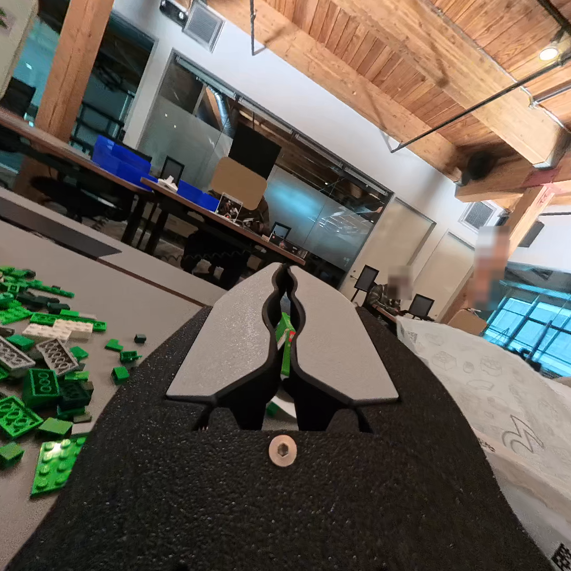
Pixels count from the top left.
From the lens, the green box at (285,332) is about 0.4 m away.
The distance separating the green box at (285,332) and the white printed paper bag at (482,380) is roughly 0.2 m.
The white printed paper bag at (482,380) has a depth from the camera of 0.2 m.
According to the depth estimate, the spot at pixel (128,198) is 2.1 m from the camera.
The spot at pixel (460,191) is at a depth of 4.0 m.
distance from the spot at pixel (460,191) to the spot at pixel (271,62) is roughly 3.5 m
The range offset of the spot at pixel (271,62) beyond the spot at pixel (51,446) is 3.1 m.
